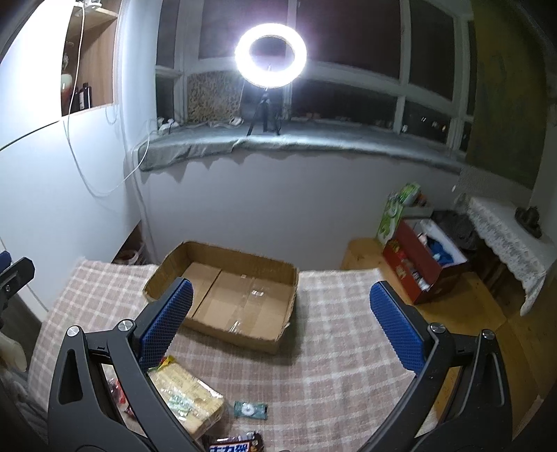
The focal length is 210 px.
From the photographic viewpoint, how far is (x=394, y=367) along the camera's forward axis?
260mm

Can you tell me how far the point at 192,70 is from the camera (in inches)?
41.69

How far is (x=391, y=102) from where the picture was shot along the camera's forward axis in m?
1.268

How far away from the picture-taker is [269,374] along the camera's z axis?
26.8 centimetres

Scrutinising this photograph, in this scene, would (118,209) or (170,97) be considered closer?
(118,209)

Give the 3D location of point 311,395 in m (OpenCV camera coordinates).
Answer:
(0.047, 0.260, 0.237)

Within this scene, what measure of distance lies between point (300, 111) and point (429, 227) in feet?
3.476

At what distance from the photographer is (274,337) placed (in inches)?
12.69

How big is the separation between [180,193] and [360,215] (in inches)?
29.76

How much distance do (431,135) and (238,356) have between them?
2.012 metres

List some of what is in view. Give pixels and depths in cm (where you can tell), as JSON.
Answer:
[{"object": "bright ring light", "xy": [271, 55]}, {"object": "red box", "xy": [421, 264], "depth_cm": 64.0}, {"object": "wrapped yellow bread pack", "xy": [188, 396]}, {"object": "dark chocolate bar", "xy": [234, 443]}, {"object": "checked tablecloth", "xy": [334, 348], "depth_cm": 30.9}, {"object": "small teal packet", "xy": [250, 409]}]

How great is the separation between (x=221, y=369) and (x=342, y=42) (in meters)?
1.715

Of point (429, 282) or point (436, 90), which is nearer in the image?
point (429, 282)

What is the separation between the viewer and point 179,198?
785 millimetres

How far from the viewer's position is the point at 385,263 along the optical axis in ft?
2.707

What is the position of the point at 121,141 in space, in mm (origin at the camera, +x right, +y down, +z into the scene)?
(-599, -297, 613)

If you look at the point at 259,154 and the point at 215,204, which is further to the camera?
the point at 215,204

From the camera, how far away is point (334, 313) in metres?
0.371
